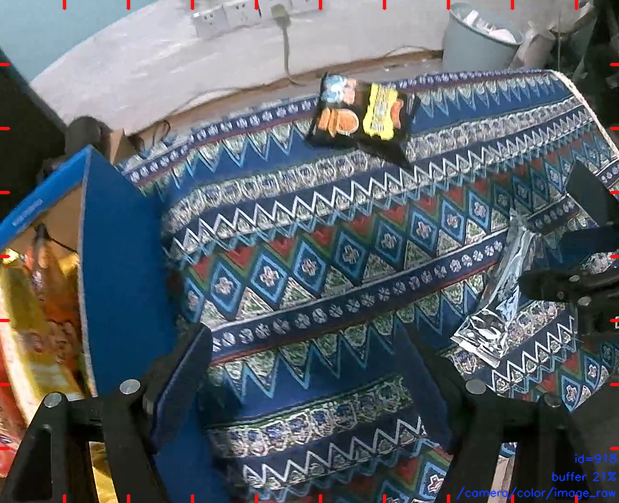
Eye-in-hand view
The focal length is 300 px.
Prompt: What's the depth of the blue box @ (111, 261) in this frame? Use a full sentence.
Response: The distance between the lens and the blue box @ (111, 261) is 0.165m.

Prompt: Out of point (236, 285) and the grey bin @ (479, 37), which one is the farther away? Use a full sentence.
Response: In terms of distance to the camera, between point (236, 285) and the grey bin @ (479, 37) the larger belongs to the grey bin @ (479, 37).

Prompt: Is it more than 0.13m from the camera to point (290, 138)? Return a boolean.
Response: True

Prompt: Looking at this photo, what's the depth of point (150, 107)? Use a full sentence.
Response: The distance between the lens and point (150, 107) is 0.727m.

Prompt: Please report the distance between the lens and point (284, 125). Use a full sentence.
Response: Judging by eye, point (284, 125) is 0.282m from the camera.

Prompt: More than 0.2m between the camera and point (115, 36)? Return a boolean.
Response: True

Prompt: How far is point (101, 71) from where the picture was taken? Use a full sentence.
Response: The distance from the camera to point (101, 71) is 0.537m.

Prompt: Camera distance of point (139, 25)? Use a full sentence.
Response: Point (139, 25) is at a depth of 0.474m.

